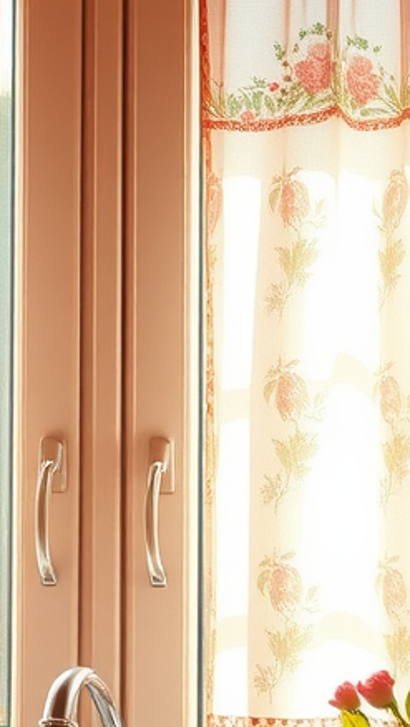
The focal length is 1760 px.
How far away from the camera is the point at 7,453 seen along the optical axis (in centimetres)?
245

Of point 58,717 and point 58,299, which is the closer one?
point 58,717

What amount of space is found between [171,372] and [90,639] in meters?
0.38

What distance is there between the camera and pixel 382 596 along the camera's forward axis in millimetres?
2292

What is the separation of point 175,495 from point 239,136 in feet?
1.62

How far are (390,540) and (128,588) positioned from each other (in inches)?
14.7

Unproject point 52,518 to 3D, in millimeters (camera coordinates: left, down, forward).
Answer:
(210, 214, 2416)

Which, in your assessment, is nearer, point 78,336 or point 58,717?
point 58,717

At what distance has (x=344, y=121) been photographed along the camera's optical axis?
236 cm

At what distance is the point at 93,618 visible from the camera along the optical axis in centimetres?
241

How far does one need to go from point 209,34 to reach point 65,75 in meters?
0.22

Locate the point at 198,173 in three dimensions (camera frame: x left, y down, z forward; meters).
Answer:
(0.01, -0.26, 2.46)

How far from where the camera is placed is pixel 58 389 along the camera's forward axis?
7.99ft

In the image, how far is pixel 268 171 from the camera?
236 centimetres

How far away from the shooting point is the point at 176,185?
2.44 m

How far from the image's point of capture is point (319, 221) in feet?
7.70

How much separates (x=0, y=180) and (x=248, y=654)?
745mm

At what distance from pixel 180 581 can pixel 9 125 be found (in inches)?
26.8

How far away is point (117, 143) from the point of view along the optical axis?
2.45 metres

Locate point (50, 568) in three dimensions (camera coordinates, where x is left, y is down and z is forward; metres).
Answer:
(0.21, 0.28, 2.39)
